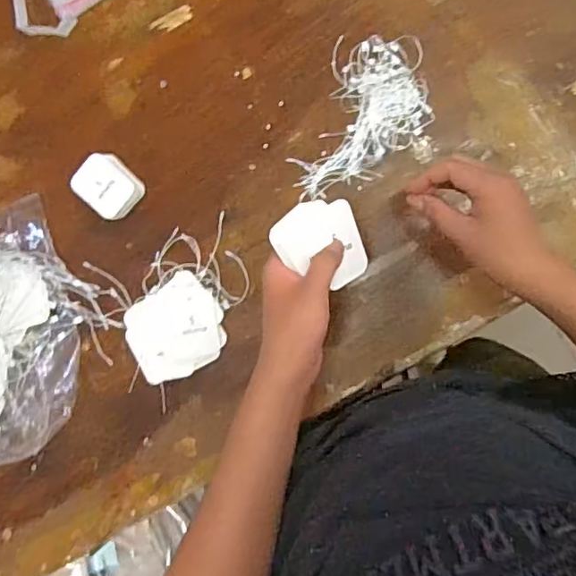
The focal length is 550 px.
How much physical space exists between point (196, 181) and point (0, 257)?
0.842 feet

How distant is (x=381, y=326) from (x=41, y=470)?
42.1 centimetres

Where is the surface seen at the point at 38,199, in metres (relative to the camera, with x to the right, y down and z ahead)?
(-0.304, -0.113, 0.672)

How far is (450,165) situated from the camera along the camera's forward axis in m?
0.417

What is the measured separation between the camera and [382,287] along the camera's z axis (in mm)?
627

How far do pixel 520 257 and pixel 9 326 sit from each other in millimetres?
564

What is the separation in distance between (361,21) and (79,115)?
1.184ft

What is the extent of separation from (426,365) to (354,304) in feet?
0.318

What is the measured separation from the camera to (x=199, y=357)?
63.7 centimetres

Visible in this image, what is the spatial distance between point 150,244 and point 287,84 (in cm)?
24.5

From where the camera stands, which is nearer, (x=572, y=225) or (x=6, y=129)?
(x=572, y=225)

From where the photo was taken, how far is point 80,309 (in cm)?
66.8

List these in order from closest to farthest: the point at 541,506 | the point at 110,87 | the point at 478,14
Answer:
the point at 541,506
the point at 478,14
the point at 110,87

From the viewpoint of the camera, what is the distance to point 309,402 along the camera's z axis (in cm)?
62.3

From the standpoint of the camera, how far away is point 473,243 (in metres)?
0.427

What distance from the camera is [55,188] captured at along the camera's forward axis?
0.668 metres

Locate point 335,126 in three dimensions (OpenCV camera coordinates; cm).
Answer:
(5.5, -18.5, 60.4)

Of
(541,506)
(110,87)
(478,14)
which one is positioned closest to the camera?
(541,506)

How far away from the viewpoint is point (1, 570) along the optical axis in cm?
70.0

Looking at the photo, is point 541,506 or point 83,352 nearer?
point 541,506

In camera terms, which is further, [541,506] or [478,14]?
[478,14]

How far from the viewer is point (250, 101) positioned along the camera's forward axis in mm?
620

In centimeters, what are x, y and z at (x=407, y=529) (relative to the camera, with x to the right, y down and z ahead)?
(6.4, 12.3, 32.3)
